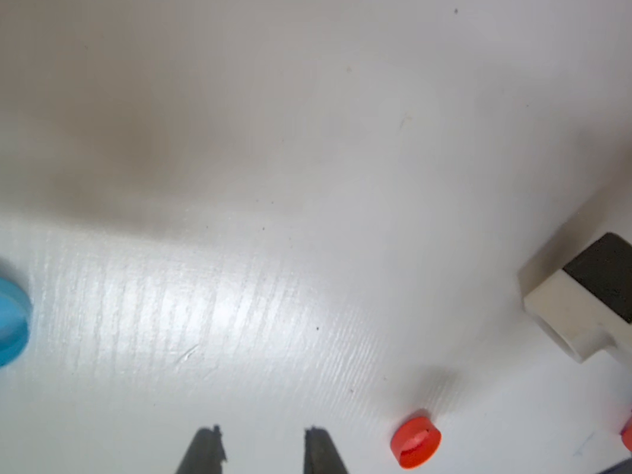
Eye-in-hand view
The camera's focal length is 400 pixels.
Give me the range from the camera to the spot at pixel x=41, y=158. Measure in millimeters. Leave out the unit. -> 93
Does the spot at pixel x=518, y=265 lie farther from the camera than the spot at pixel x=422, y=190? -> Yes.
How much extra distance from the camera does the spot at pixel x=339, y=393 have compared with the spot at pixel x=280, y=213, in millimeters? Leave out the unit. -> 51
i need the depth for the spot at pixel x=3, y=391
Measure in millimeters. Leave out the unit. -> 113
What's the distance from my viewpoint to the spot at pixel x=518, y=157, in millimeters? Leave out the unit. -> 170
